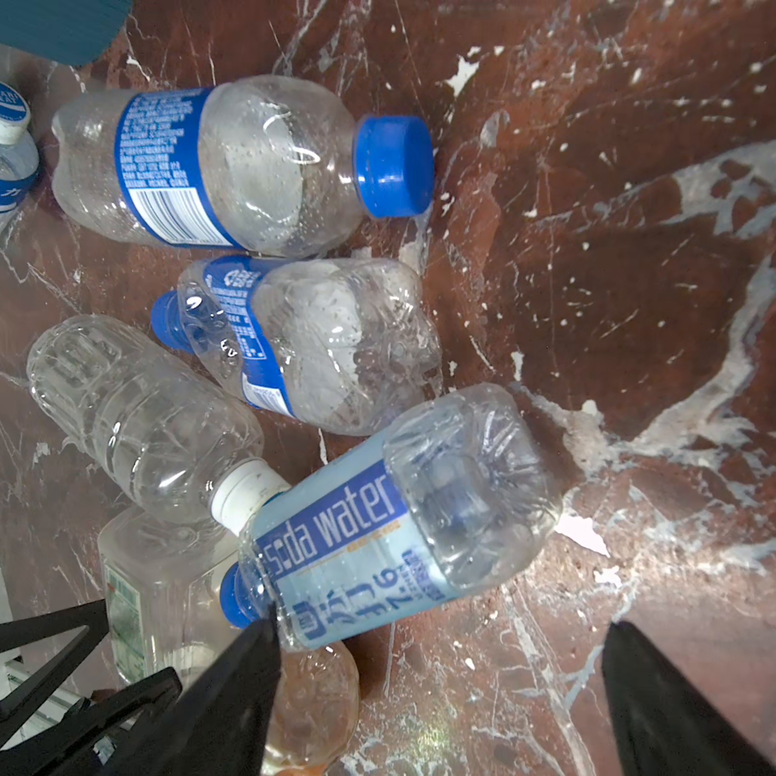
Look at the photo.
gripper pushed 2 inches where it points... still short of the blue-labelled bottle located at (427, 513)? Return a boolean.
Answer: false
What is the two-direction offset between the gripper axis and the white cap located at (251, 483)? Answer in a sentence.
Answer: To line the gripper up with the white cap located at (251, 483) in its own frame, it should move 3.1 inches to the left and 1.3 inches down.
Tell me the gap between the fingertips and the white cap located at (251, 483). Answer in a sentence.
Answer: The white cap located at (251, 483) is 5.1 inches away.
